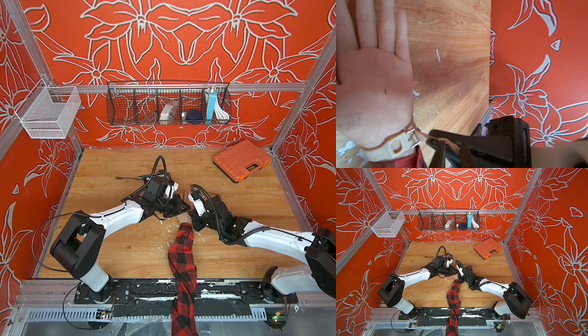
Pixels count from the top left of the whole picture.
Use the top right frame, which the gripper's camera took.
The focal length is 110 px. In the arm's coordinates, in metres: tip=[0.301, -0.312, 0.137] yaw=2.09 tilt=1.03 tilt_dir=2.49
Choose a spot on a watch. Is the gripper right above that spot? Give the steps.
Watch: pixel (393, 147)
Spot straight below the gripper: (382, 114)
Gap right in the image ≈ -0.007 m (measured parallel to the ground, though from here the point appears right of the landing spot)
Gap up in the image ≈ -0.029 m
Image right, in the arm's axes = (cos(yaw), sin(yaw)) = (cos(2.09), sin(2.09)) = (-0.496, 0.868)
Image up, in the arm's axes = (-sin(yaw), cos(yaw)) = (-0.868, -0.496)
Move = gap right * image right + gap up * image up = -0.007 * (-0.496, 0.868) + (-0.029) * (-0.868, -0.496) = (0.029, 0.008) m
Goal = tip + move = (0.301, -0.312) + (0.029, 0.008) = (0.330, -0.304) m
Distance to move = sqrt(0.029^2 + 0.008^2) = 0.030 m
Lined up (within 0.02 m)? 0.030 >= 0.02, so no
